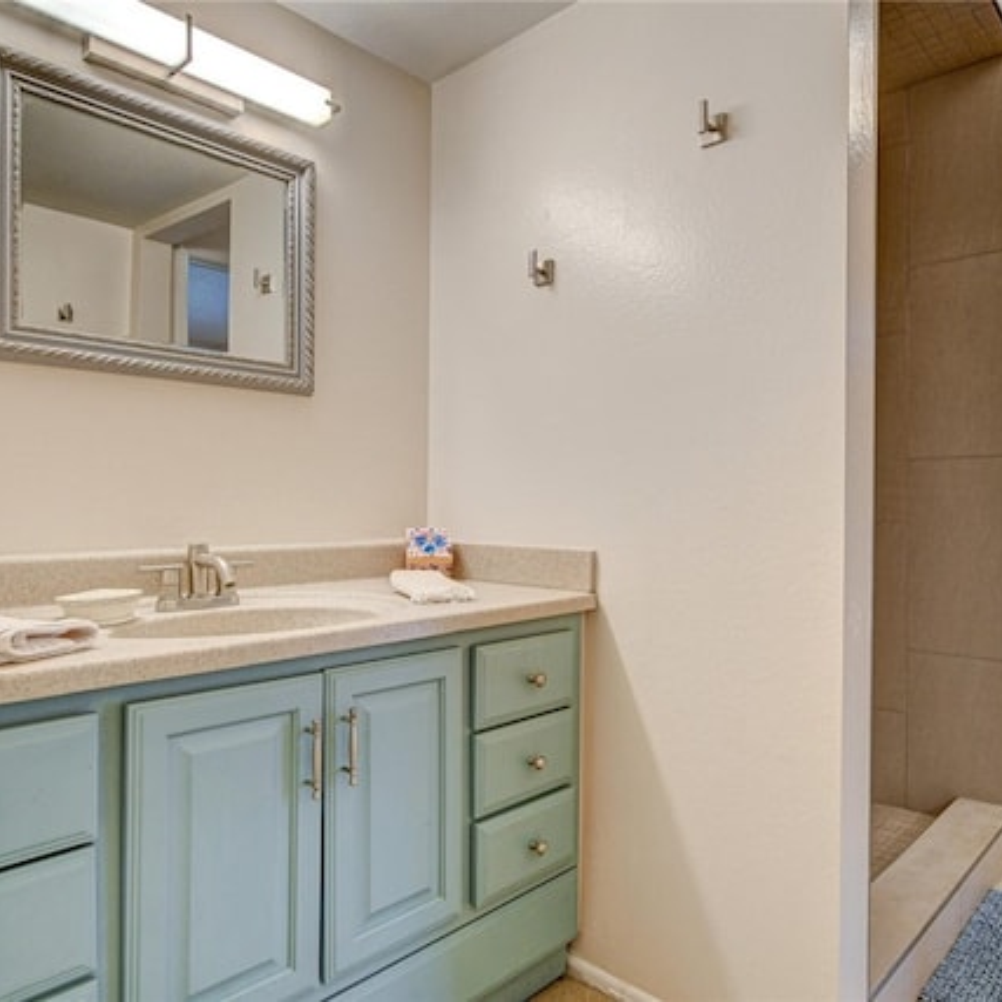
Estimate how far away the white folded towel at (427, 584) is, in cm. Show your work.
Edge pixels: (390, 586), (473, 588)
Physical size: about 17.7 cm
Apparent size = sqrt((473 - 390)^2 + (588 - 586)^2) = 83 px
Focal length: about 760 px
Distance = focal length * physical size / apparent size = 760 * 17.7 / 83 = 162.1 cm
